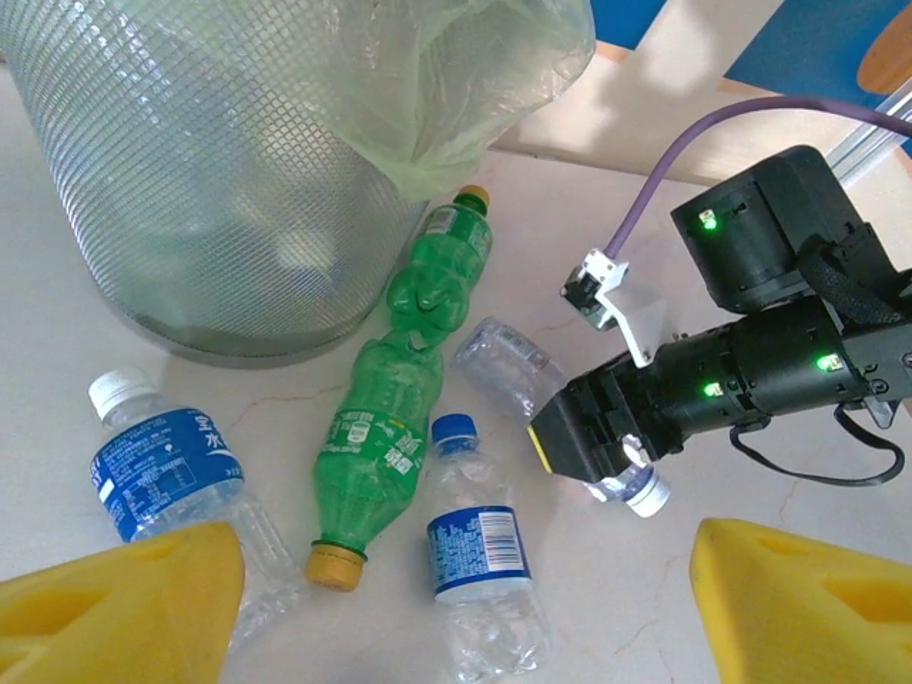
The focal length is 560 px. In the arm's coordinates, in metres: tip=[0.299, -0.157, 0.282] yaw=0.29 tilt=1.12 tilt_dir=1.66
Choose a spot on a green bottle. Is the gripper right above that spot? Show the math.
Green bottle: at (372, 456)
Going straight down, the gripper lands at: (281, 682)
Error right in the image ≈ 0.024 m
Error up in the image ≈ 0.106 m
Image right, in the arm's axes = (cos(yaw), sin(yaw)) = (cos(0.29), sin(0.29)) = (0.958, 0.286)
Image up, in the arm's axes = (-sin(yaw), cos(yaw)) = (-0.286, 0.958)
Move = error right × image right + error up × image up = 0.024 × (0.958, 0.286) + 0.106 × (-0.286, 0.958) = (-0.007, 0.108) m
Target = tip + move = (0.299, -0.157) + (-0.007, 0.108) = (0.292, -0.049) m
Distance to move = √((-0.007)² + 0.108²) = 0.108 m
Lined up (within 0.02 m)? 0.108 ≥ 0.02, so no
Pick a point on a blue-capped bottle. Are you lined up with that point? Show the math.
Blue-capped bottle: at (495, 626)
Going straight down, the gripper lands at: (281, 682)
Error right in the image ≈ 0.103 m
Error up in the image ≈ 0.027 m
Image right, in the arm's axes = (cos(yaw), sin(yaw)) = (cos(0.29), sin(0.29)) = (0.958, 0.286)
Image up, in the arm's axes = (-sin(yaw), cos(yaw)) = (-0.286, 0.958)
Move = error right × image right + error up × image up = 0.103 × (0.958, 0.286) + 0.027 × (-0.286, 0.958) = (0.091, 0.055) m
Target = tip + move = (0.299, -0.157) + (0.091, 0.055) = (0.390, -0.102) m
Distance to move = √(0.091² + 0.055²) = 0.106 m
Lined up (within 0.02 m)? 0.106 ≥ 0.02, so no
